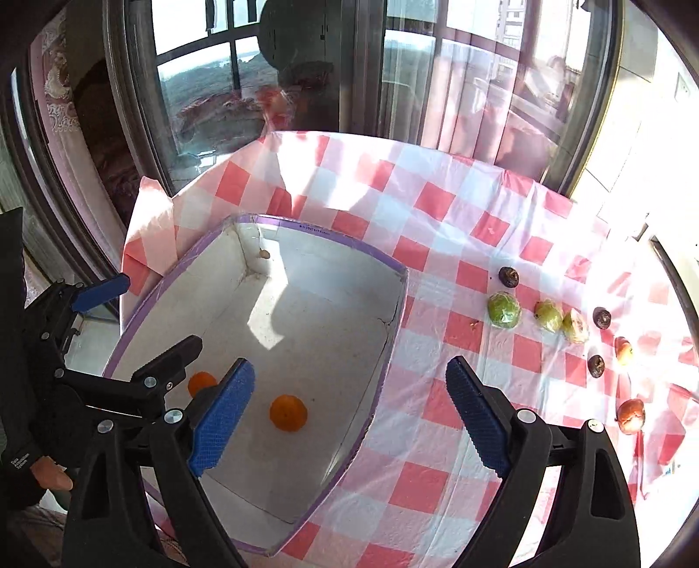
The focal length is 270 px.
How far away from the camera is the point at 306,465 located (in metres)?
0.251

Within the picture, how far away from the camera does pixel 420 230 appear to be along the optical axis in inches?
17.54

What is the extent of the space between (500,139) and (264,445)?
0.773 meters

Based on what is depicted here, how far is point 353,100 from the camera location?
362 mm

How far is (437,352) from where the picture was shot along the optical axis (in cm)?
33.9

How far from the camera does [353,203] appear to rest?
0.435m

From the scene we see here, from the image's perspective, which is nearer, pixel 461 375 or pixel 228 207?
pixel 461 375

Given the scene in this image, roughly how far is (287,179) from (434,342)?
13.54 inches

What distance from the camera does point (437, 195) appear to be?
398mm

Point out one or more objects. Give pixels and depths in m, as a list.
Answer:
- red-checked tablecloth (437,210): 0.417 m

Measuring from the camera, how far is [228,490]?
0.221 meters

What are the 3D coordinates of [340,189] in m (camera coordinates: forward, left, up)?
(0.424, 0.018, 0.167)

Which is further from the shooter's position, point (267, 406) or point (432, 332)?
point (432, 332)

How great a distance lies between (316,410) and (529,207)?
0.439 metres

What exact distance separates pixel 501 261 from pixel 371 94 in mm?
374

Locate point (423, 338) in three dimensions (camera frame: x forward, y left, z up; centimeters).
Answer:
(35.1, -9.8, -6.5)

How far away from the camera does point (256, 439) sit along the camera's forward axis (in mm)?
264

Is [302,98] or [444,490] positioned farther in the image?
[302,98]
